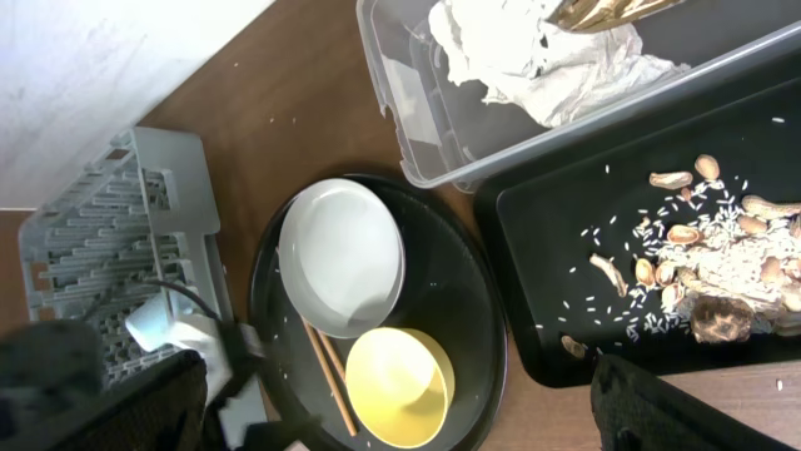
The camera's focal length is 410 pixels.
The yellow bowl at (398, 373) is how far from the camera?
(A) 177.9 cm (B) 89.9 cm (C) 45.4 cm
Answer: (C) 45.4 cm
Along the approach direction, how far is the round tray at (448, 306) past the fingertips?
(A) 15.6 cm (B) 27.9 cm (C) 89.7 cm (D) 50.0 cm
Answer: (B) 27.9 cm
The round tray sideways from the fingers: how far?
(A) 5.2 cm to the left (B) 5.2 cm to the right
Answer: (B) 5.2 cm to the right
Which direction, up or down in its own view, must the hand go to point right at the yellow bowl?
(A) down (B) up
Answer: (A) down
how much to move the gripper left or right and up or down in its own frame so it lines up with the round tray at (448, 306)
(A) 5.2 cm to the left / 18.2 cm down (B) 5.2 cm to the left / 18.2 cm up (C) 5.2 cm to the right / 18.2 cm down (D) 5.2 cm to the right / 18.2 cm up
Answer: (C) 5.2 cm to the right / 18.2 cm down
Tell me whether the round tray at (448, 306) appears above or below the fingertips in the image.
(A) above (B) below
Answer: (A) above
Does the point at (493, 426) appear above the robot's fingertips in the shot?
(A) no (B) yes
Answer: (A) no
